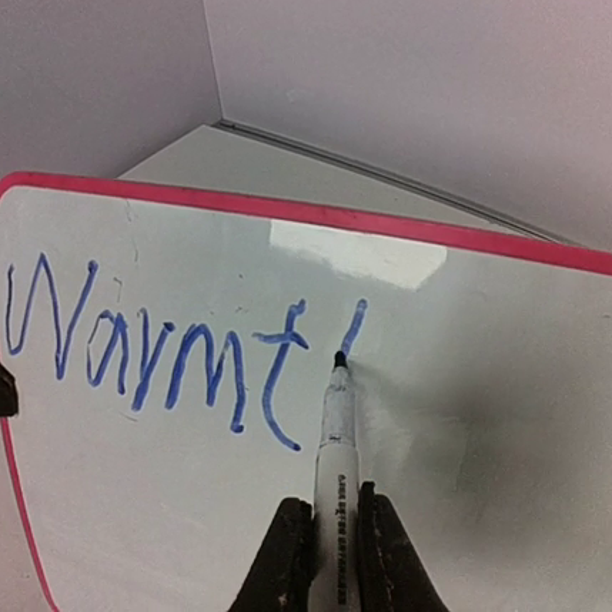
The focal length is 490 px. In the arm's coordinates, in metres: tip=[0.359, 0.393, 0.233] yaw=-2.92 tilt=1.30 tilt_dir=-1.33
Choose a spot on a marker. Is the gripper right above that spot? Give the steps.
Marker: pixel (334, 589)
Where the gripper would land: (342, 516)
Error right in the image ≈ -0.001 m
Error up in the image ≈ -0.018 m
Image right, in the arm's axes = (cos(yaw), sin(yaw)) = (cos(-2.92), sin(-2.92)) = (-0.976, -0.220)
Image up, in the arm's axes = (-sin(yaw), cos(yaw)) = (0.220, -0.976)
Move = error right × image right + error up × image up = -0.001 × (-0.976, -0.220) + (-0.018) × (0.220, -0.976) = (-0.003, 0.018) m
New position = tip + move = (0.359, 0.393) + (-0.003, 0.018) = (0.356, 0.411) m
Distance to move = √((-0.003)² + 0.018²) = 0.018 m
Lined up (within 0.02 m)? 0.018 < 0.02, so yes
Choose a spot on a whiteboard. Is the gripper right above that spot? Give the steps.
Whiteboard: pixel (578, 432)
Where the gripper would land: (342, 516)
Error right in the image ≈ 0.068 m
Error up in the image ≈ 0.026 m
Image right, in the arm's axes = (cos(yaw), sin(yaw)) = (cos(-2.92), sin(-2.92)) = (-0.976, -0.220)
Image up, in the arm's axes = (-sin(yaw), cos(yaw)) = (0.220, -0.976)
Move = error right × image right + error up × image up = 0.068 × (-0.976, -0.220) + 0.026 × (0.220, -0.976) = (-0.061, -0.040) m
New position = tip + move = (0.359, 0.393) + (-0.061, -0.040) = (0.298, 0.353) m
Distance to move = √((-0.061)² + (-0.040)²) = 0.073 m
Lined up (within 0.02 m)? 0.073 ≥ 0.02, so no
